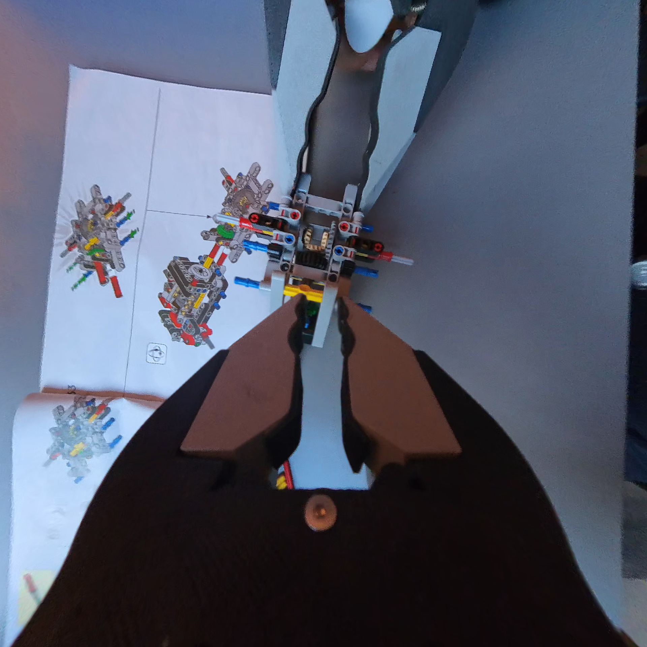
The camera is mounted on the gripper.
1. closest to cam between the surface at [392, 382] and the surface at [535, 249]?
the surface at [392, 382]
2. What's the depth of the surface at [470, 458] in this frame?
6.3 centimetres
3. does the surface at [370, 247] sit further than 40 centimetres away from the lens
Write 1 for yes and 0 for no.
0
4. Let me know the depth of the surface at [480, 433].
6.8 centimetres
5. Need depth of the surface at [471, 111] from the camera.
22.4 centimetres
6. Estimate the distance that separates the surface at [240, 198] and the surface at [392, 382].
20.2 centimetres
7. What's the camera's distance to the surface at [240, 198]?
22.0 centimetres
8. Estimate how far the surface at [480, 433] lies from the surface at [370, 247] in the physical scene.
13.5 centimetres
